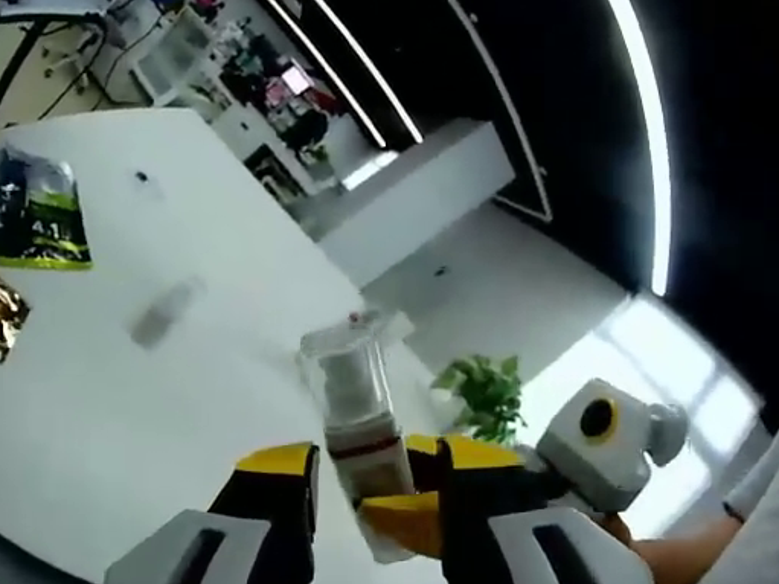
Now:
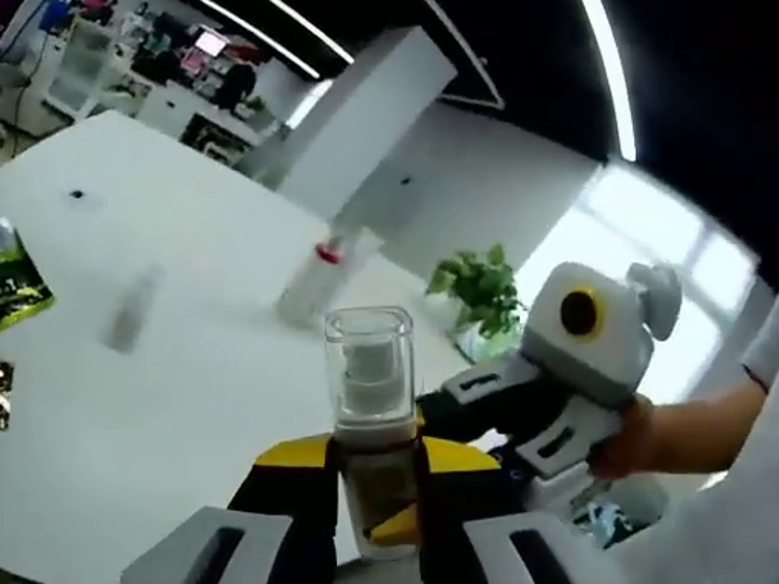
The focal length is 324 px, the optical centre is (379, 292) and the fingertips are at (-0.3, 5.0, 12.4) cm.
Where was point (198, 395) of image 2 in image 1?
[205, 417]
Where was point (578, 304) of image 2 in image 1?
[598, 410]
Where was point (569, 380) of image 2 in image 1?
[571, 478]
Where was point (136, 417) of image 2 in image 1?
[139, 414]
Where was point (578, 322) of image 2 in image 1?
[594, 426]
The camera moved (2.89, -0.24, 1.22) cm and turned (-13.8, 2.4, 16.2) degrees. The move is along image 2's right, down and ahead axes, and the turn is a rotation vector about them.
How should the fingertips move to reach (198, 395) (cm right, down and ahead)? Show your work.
Match in image 1: (205, 417)
Lens distortion: too large to triangulate
Depth ≈ 26.6 cm
Right of the camera ≈ -17.4 cm
Down from the camera ≈ 9.9 cm
Offset = (right, down, depth) - fingertips = (-17.4, 9.9, 26.6) - (-0.3, 5.0, 12.4) = (-17.1, 4.9, 14.2) cm
Between the fingers? no
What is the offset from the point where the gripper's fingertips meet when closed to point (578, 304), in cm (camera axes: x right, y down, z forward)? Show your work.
Match in image 1: (598, 410)
Lens distortion: too large to triangulate
Depth ≈ 13.5 cm
Right of the camera ≈ 9.6 cm
Down from the camera ≈ 0.6 cm
Offset = (right, down, depth) - fingertips = (9.6, 0.6, 13.5) - (-0.3, 5.0, 12.4) = (9.9, -4.4, 1.1) cm
Between the fingers? no
